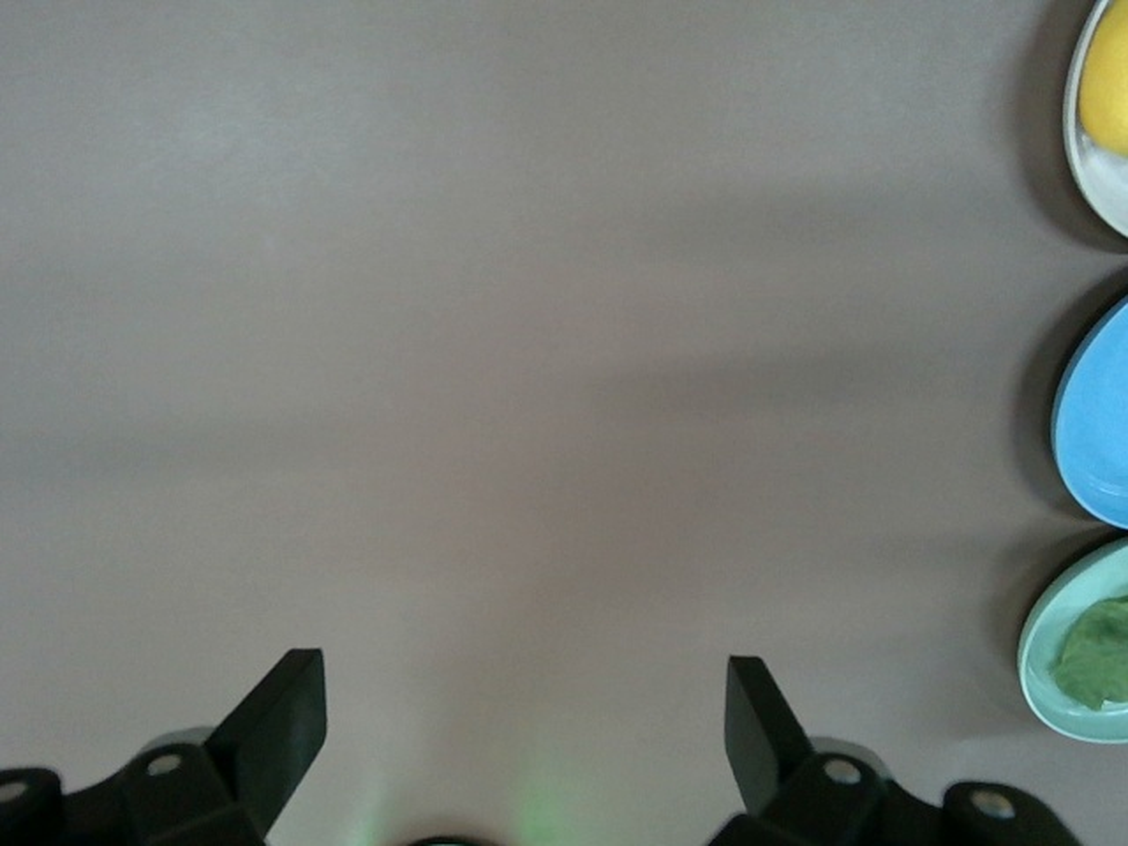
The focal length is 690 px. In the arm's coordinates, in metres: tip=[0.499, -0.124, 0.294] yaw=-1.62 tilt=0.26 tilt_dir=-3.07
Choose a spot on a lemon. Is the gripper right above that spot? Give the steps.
Lemon: pixel (1098, 115)
Where the gripper would land: (537, 373)
Gap right in the image: about 0.303 m
Gap up in the image: about 0.143 m
Image right, in the arm's axes = (cos(yaw), sin(yaw)) = (cos(-1.62), sin(-1.62)) = (-0.049, -0.999)
Image up, in the arm's axes = (-sin(yaw), cos(yaw)) = (0.999, -0.049)
Move = gap right * image right + gap up * image up = 0.303 * (-0.049, -0.999) + 0.143 * (0.999, -0.049) = (0.128, -0.310) m
Target = tip + move = (0.499, -0.124) + (0.128, -0.310) = (0.627, -0.434) m
Length of the move = sqrt(0.128^2 + (-0.310)^2) = 0.335 m
Lined up (within 0.02 m)? 0.335 >= 0.02, so no
